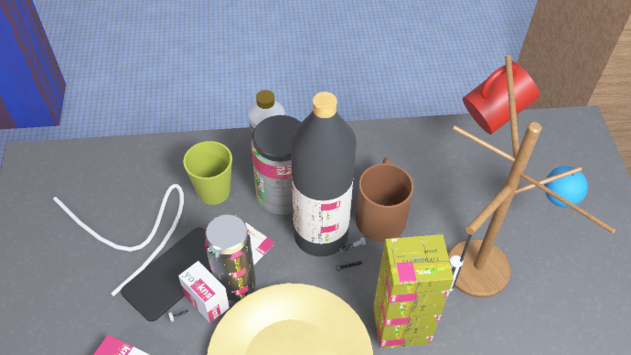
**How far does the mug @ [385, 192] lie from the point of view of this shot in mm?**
Roughly 1128 mm.

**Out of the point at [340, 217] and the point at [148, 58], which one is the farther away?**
The point at [148, 58].

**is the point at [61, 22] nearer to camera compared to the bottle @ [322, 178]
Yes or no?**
No.

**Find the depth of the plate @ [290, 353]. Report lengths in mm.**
Roughly 984 mm.

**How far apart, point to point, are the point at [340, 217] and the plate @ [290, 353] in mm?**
Roughly 208 mm.

